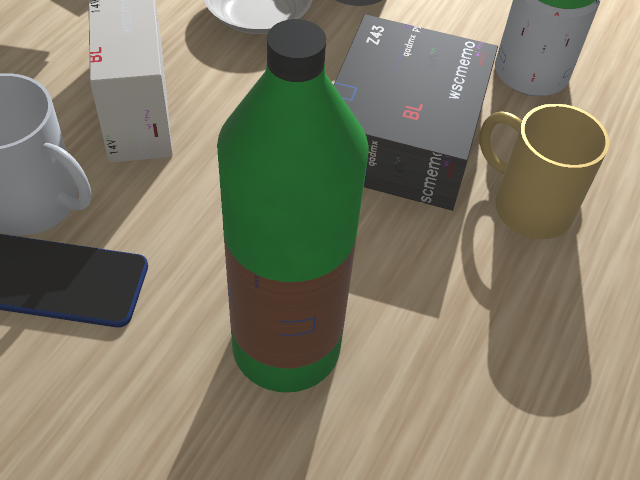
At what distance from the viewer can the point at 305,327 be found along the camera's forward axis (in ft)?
1.836

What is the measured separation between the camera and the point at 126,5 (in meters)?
0.745

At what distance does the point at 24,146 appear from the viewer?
2.088 ft

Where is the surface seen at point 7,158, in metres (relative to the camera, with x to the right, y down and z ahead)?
(-0.243, -0.063, 0.636)

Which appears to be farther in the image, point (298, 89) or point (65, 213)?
point (65, 213)

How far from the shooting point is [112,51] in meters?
0.707

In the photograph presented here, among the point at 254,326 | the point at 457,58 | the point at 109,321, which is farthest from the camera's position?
the point at 457,58

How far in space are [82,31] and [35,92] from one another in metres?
0.220

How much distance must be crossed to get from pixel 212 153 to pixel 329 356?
259 mm

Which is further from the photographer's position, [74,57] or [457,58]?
[74,57]

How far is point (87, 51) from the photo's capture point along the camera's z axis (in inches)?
33.75

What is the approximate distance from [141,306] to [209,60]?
1.003ft

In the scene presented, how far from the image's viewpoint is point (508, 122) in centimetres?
71.1

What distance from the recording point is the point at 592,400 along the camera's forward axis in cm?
64.5

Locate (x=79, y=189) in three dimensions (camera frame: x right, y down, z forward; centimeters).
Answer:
(-19.7, -4.1, 66.8)

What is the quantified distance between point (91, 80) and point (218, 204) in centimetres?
15.3

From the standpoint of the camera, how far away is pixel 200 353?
25.68 inches
